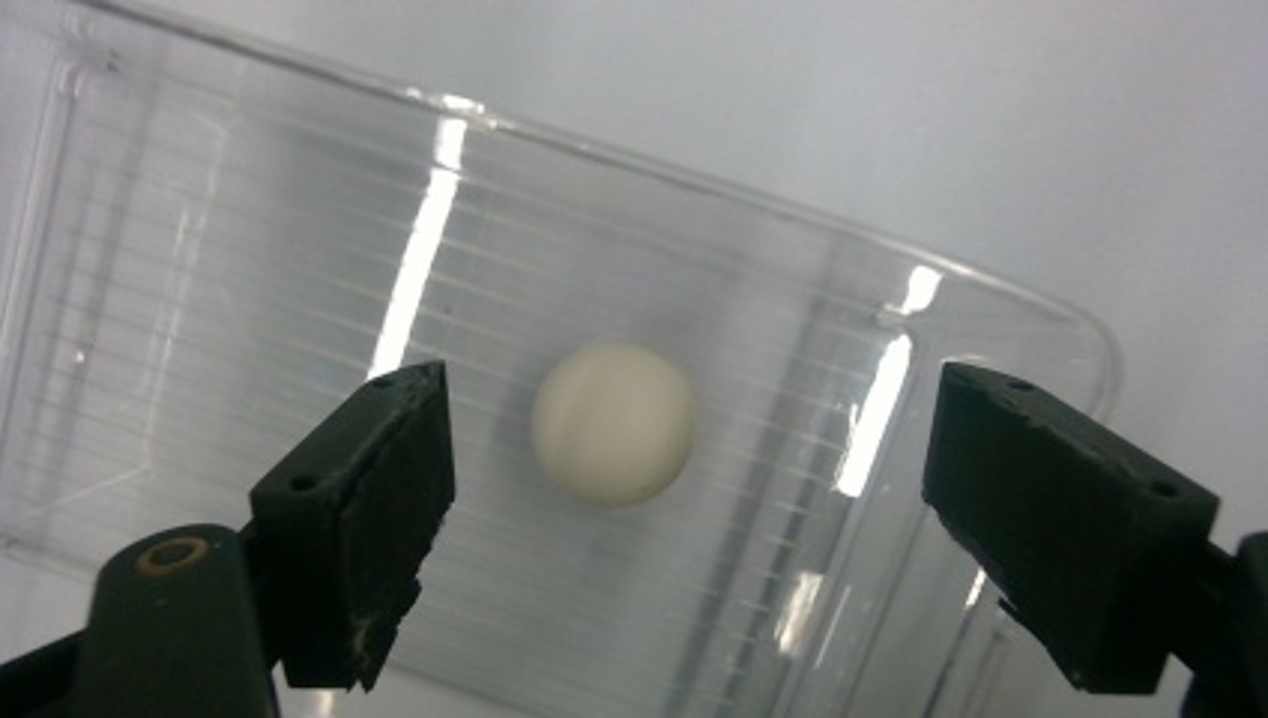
is the white ball thinner than 3 centimetres across
Reply YES or NO.
Answer: NO
Find the distance between the white ball and the camera. Answer in centimeters.
Answer: Roughly 16.3 centimetres
